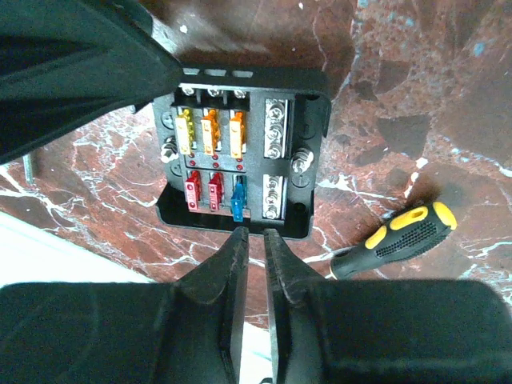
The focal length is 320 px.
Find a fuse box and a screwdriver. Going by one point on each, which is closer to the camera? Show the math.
Fuse box: pixel (241, 131), depth: about 14.1 cm
Screwdriver: pixel (411, 234), depth: about 17.4 cm
Comparison: 14.1 < 17.4
Closer: fuse box
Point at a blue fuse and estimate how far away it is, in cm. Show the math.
Position in the image: (238, 194)
Opposite edges: (238, 182), (238, 222)
Apparent span = 222 - 182 = 40 px
True span: about 2.1 cm
Depth = focal length * true span / apparent span = 320 * 2.1 / 40 = 16.8 cm
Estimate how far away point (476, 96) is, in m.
0.15
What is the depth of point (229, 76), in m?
0.14
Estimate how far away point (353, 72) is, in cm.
14.8
